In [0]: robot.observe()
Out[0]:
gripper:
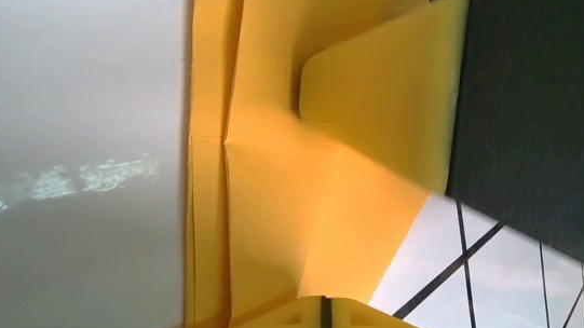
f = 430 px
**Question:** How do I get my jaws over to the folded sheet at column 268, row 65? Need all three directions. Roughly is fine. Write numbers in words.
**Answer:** left: one centimetre, up: five centimetres, forward: two centimetres

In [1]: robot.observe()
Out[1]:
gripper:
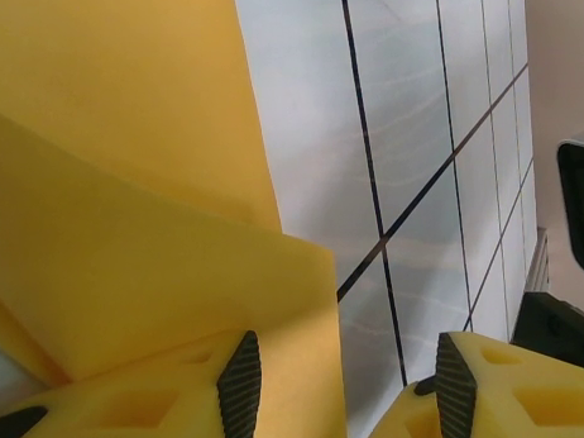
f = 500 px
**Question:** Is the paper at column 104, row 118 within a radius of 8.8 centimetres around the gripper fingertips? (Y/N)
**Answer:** Y

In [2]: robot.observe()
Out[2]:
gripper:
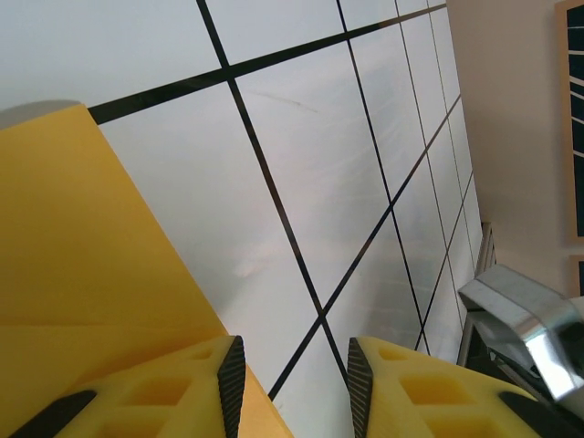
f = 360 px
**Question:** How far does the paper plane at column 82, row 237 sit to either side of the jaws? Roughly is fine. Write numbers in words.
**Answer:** left: five centimetres

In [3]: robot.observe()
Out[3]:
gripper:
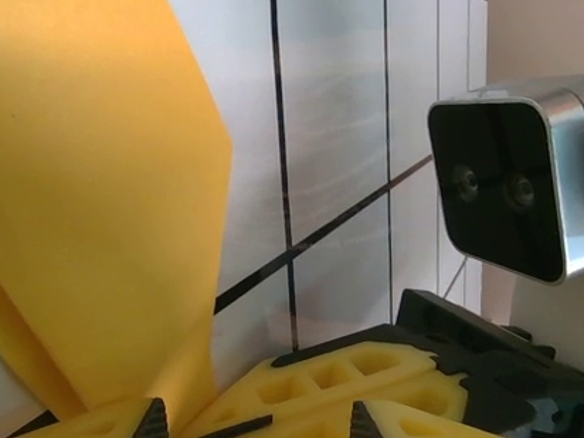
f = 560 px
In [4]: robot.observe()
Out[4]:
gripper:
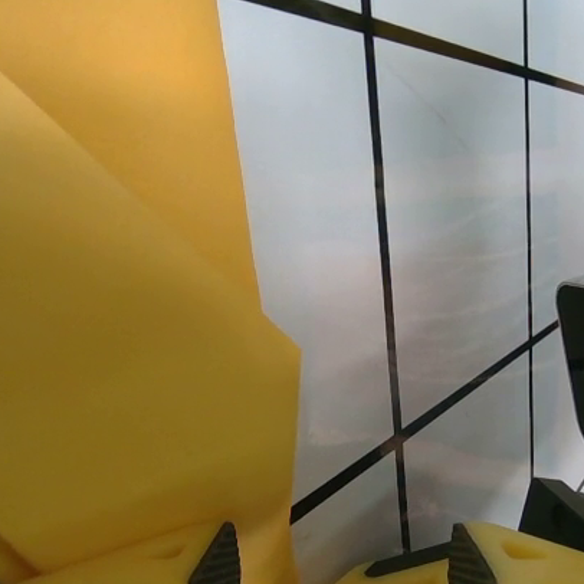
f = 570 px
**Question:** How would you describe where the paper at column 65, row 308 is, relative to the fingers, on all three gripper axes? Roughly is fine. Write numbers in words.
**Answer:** left: three centimetres, up: five centimetres, back: one centimetre

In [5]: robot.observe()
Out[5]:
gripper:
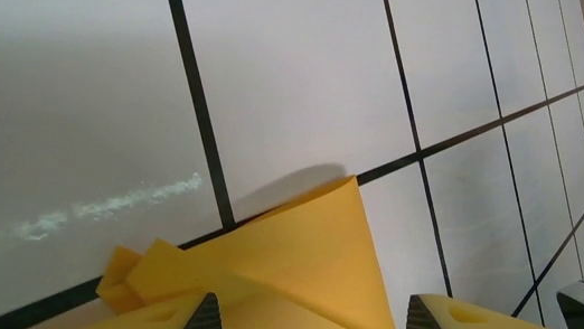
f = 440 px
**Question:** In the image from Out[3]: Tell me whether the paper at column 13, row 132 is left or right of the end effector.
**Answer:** left

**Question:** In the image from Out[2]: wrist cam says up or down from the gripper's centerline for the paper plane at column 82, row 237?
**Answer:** up

